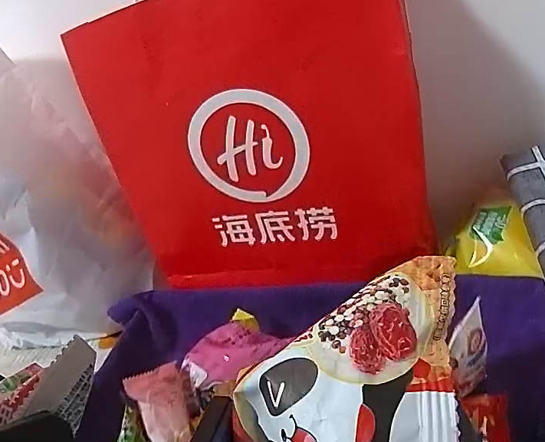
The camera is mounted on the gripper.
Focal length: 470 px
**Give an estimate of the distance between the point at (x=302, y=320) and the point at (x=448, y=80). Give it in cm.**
23.0

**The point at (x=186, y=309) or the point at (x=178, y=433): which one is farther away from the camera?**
point at (x=186, y=309)

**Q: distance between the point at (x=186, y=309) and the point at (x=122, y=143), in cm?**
15.0

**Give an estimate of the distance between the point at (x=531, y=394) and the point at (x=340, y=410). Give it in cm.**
21.6

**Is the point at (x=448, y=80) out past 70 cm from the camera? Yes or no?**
No

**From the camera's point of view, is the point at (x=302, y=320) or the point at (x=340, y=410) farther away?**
point at (x=302, y=320)

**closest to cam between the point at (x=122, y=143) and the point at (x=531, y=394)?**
point at (x=531, y=394)

